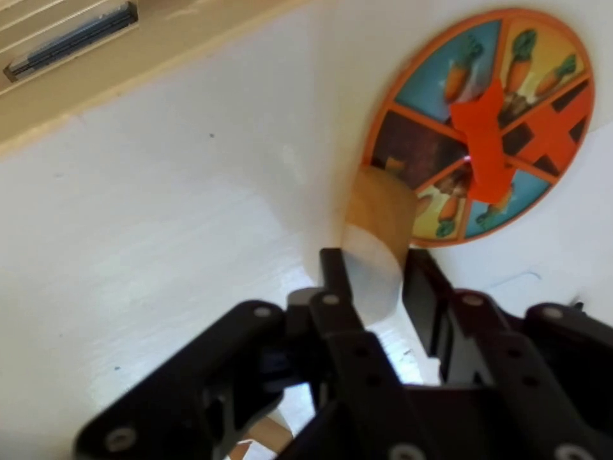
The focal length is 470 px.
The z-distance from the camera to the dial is 0.176 m.
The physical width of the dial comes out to 0.082 m.
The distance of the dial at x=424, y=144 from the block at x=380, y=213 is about 0.033 m.
